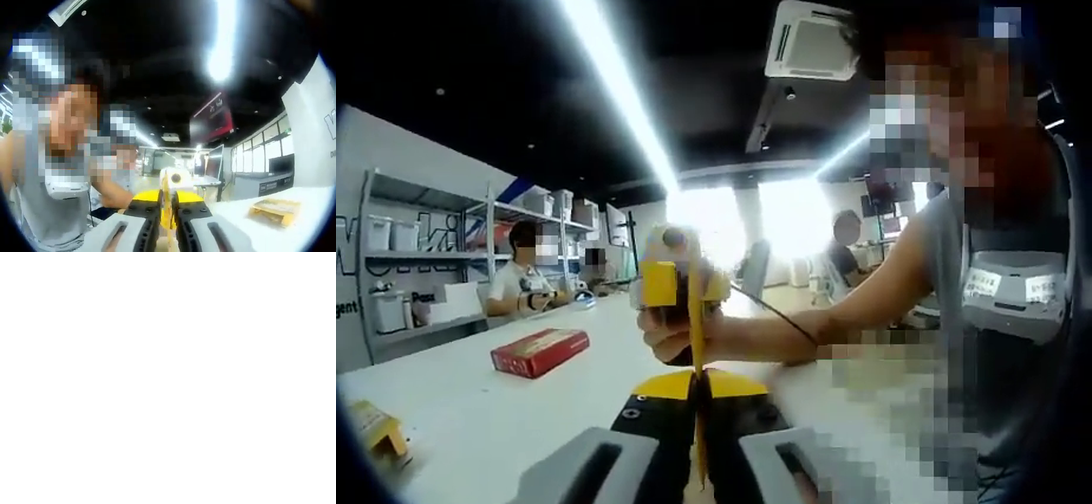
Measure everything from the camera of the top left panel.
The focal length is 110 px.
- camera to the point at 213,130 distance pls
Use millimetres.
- 722 millimetres
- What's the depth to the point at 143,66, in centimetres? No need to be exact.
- 181 centimetres
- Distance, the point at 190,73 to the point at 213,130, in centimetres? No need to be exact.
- 167 centimetres
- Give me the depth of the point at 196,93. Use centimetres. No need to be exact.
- 232 centimetres
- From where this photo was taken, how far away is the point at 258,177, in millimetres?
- 1434 millimetres
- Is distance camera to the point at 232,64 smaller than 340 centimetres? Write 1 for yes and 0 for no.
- 1
